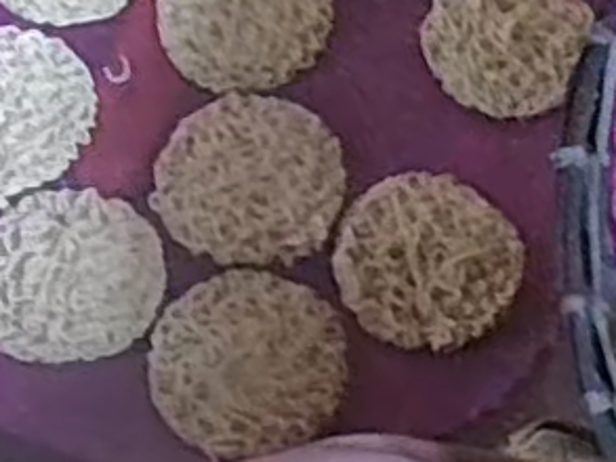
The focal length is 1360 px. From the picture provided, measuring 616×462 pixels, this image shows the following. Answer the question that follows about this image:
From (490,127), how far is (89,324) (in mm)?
189

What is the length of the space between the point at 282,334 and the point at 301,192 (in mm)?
61

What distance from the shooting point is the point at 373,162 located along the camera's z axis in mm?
577

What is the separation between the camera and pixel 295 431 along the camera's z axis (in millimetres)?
540

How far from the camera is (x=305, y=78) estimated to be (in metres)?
0.589

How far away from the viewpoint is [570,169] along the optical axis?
354mm

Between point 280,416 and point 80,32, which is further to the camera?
point 80,32

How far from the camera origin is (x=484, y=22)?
59.3cm

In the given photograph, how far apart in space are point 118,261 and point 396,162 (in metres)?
0.123

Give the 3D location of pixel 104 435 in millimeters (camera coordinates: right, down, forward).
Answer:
(-79, 79, 533)

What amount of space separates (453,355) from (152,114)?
0.533 ft

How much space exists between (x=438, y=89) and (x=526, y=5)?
56 millimetres

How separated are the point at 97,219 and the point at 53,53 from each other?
7.8cm

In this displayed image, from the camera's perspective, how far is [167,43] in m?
0.593

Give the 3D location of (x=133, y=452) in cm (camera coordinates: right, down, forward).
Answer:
(-6.7, 8.6, 53.3)

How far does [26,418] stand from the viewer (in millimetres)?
537

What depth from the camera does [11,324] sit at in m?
0.539

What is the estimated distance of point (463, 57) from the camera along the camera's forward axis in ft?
1.934

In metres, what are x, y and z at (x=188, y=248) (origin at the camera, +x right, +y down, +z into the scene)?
(-0.049, 0.007, 0.560)
